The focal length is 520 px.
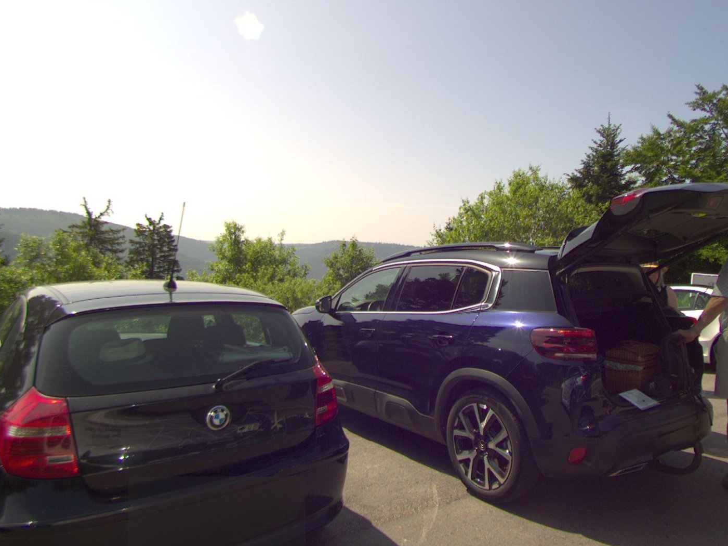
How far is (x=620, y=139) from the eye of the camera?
75.1ft

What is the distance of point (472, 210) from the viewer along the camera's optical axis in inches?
848

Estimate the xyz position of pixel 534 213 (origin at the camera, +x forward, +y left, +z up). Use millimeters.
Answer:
(20760, -6978, 2329)

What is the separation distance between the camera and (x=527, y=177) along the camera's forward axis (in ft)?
71.5

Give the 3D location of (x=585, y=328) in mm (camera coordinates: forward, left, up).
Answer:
(4408, -1918, -462)

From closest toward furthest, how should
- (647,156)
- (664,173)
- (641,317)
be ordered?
(641,317), (664,173), (647,156)

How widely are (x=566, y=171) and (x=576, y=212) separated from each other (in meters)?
4.59

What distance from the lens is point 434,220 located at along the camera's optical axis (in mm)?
22894

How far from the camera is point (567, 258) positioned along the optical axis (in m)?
3.55

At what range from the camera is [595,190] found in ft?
72.9

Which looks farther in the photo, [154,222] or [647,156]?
[154,222]

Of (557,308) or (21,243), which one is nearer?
(557,308)

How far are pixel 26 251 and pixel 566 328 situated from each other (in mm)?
18014

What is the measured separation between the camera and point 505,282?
3.51 meters

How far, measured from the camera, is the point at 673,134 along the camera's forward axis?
830 inches

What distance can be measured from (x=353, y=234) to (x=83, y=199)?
36589mm

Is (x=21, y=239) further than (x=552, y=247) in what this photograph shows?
Yes

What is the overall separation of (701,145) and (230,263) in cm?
1919

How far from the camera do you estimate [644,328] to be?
12.7 ft

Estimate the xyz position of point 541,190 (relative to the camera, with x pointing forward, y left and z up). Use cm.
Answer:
(2057, -720, 322)

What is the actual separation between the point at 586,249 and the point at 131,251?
6080 cm

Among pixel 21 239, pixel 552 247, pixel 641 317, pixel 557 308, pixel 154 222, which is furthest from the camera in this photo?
pixel 154 222

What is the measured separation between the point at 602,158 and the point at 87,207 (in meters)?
51.8
